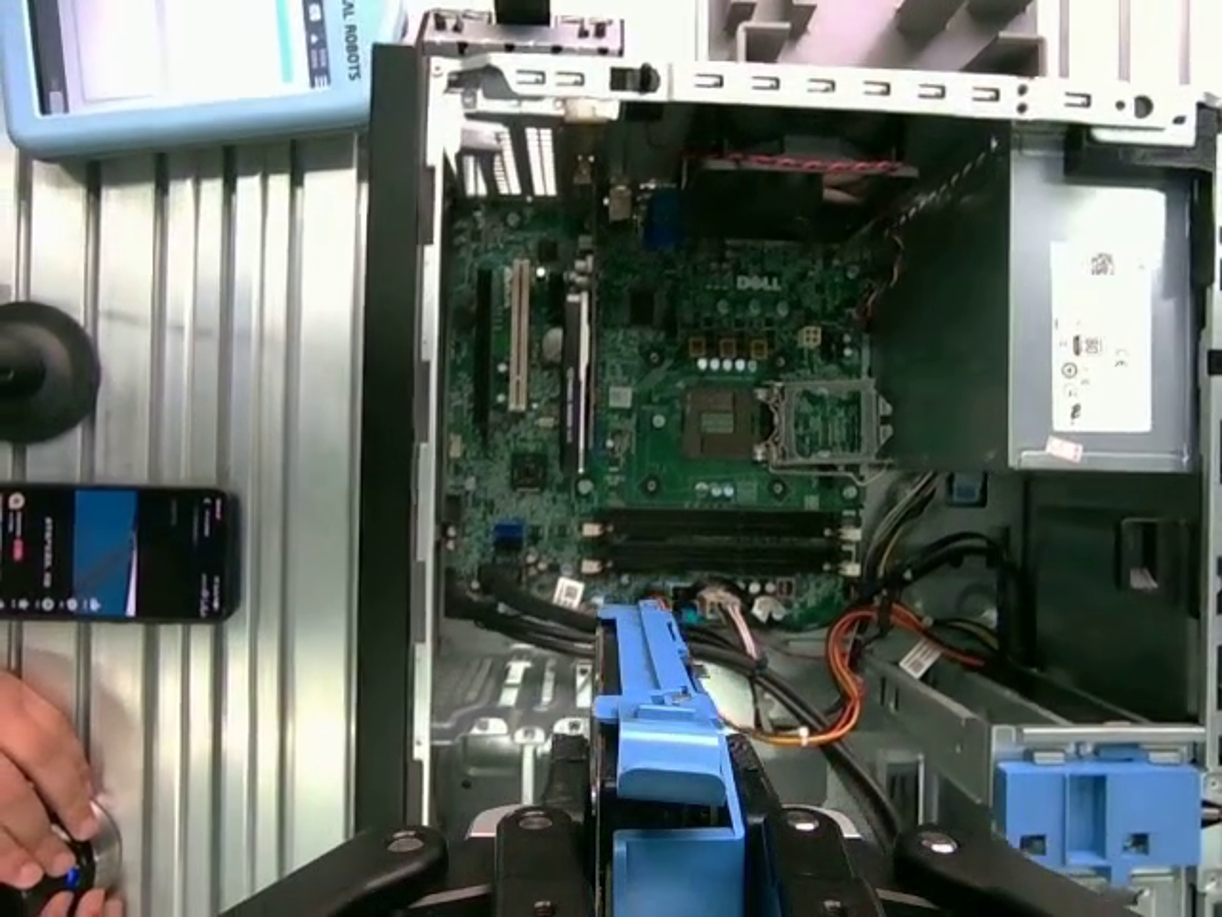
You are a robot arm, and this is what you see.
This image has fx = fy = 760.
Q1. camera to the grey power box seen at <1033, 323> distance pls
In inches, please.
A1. 12.2 in

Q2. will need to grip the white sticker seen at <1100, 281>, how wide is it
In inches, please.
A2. 1.6 in

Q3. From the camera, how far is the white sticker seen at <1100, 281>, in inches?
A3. 12.2 in

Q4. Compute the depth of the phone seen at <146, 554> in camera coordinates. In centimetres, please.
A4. 43.2 cm

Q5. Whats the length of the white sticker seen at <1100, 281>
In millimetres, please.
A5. 78 mm

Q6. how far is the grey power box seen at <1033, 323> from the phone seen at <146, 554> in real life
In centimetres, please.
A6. 47.3 cm

